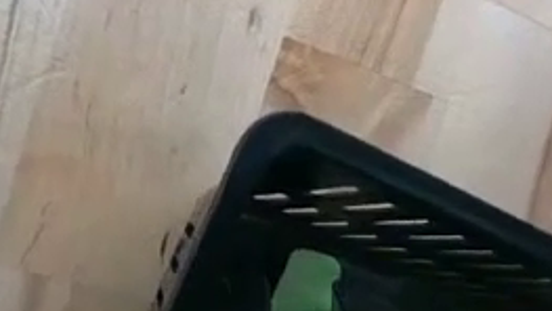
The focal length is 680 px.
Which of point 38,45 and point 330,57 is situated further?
point 330,57

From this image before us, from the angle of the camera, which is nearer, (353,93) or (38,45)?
(38,45)

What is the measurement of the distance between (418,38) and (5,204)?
0.315 feet

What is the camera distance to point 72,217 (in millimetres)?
132

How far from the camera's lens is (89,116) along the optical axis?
132 mm

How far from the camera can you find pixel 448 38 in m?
0.16

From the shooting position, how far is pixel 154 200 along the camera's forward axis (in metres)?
0.14

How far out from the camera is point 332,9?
5.86 inches

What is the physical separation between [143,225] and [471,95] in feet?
0.27

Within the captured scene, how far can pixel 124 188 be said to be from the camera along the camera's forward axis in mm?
136

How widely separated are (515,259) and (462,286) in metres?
0.03

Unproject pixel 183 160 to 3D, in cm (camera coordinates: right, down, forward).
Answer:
(-1.9, 0.1, 14.0)

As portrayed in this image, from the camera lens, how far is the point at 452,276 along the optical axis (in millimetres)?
130

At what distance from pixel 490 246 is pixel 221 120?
0.201ft

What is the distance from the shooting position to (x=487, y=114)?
6.54 inches

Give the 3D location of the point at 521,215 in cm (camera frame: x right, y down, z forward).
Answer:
(6.1, 1.5, 17.2)

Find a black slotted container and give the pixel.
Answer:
[506,297]
